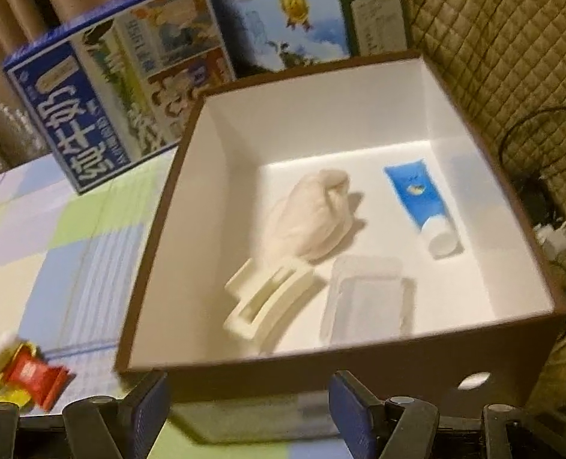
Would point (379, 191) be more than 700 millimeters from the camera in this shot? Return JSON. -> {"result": false}
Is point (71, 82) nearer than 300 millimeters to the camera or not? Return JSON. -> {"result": false}
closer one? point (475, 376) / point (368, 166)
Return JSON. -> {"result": "point (475, 376)"}
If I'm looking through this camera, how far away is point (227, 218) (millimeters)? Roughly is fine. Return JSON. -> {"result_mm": 488}
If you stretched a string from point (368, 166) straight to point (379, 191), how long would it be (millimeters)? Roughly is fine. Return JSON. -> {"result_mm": 47}
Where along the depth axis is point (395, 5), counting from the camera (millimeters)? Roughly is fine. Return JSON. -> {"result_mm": 500}
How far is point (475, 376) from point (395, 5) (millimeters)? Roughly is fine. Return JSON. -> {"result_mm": 452}
